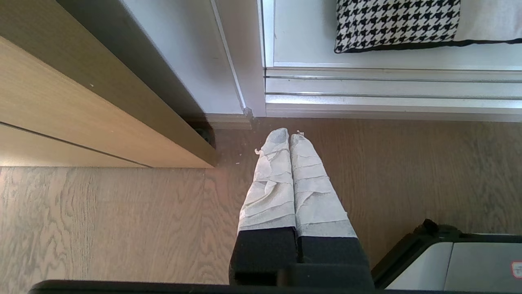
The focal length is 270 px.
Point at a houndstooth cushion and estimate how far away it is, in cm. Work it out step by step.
Pixel: (381, 23)
Edges: (337, 26), (457, 26)
Size in the image = 457 - 337 = 120 px
True size ≈ 23.9 cm
Distance from the camera = focal length * true size / size in the image = 270 * 23.9 / 120 = 53.8 cm
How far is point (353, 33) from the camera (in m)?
0.57
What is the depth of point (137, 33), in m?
0.32
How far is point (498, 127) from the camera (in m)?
0.68
